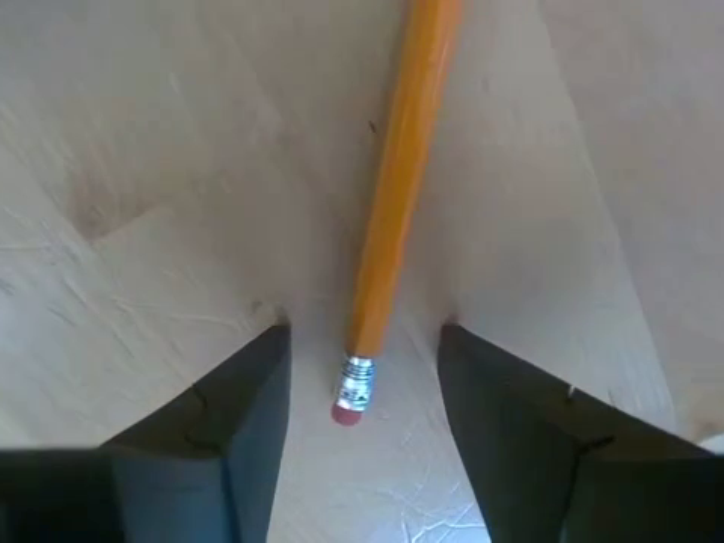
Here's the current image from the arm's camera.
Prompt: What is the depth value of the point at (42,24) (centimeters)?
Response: 7.1

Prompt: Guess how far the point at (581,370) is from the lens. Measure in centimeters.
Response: 10.7

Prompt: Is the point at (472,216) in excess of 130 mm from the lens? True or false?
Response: False.

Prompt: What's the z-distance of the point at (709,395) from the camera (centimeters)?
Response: 11.3

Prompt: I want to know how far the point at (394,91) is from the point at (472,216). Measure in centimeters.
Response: 2.6

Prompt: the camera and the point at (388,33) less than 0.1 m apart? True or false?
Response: True.

